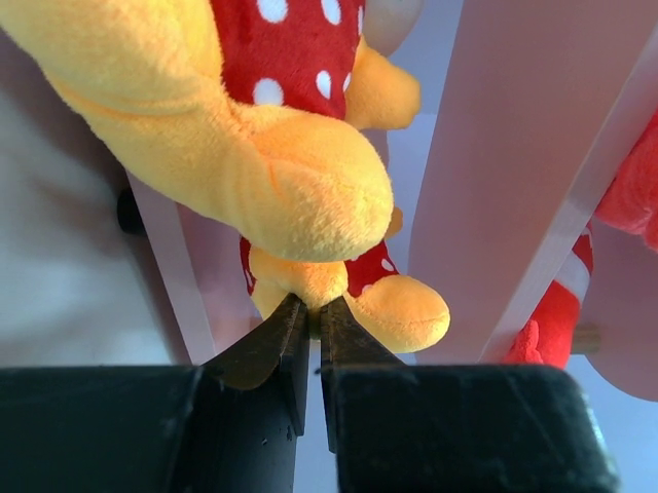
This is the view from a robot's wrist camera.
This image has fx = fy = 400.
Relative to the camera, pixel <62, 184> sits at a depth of 0.121 metres.
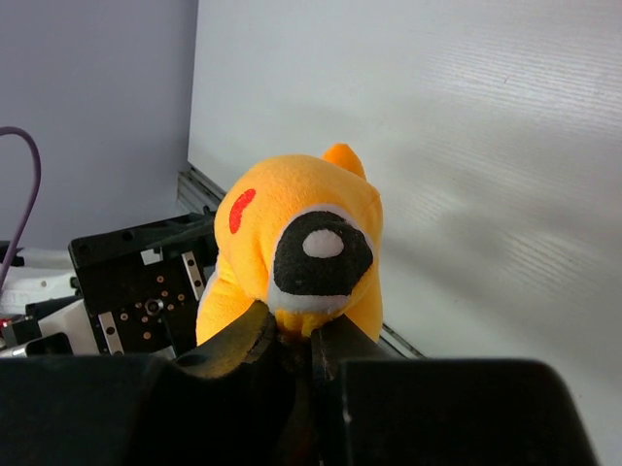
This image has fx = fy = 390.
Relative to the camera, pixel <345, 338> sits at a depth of 0.086 metres.
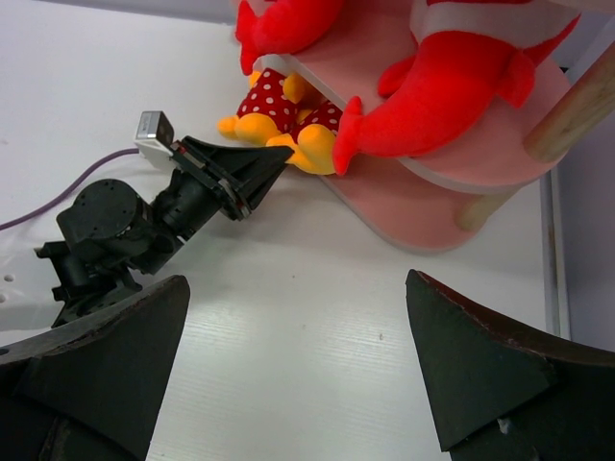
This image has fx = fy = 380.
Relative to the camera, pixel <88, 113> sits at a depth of 0.560 metres.
